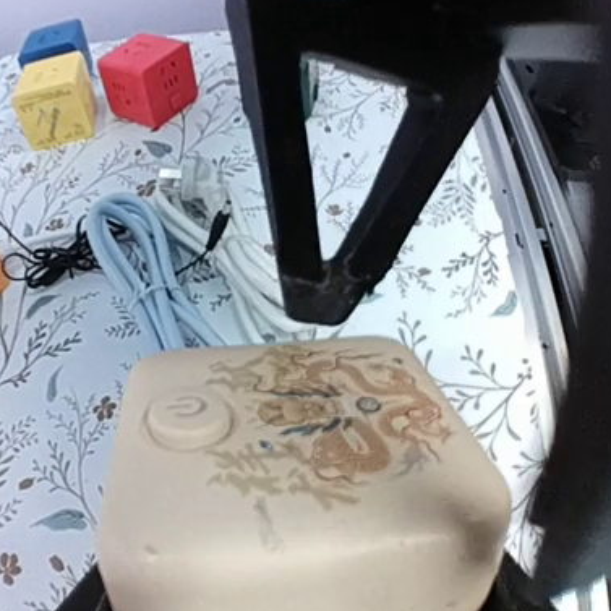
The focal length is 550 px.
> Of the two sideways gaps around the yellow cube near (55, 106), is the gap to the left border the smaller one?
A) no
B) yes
B
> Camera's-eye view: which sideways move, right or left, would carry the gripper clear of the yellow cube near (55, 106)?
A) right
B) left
A
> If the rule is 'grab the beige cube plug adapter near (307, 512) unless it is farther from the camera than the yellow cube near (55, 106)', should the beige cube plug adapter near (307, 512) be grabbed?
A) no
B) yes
B
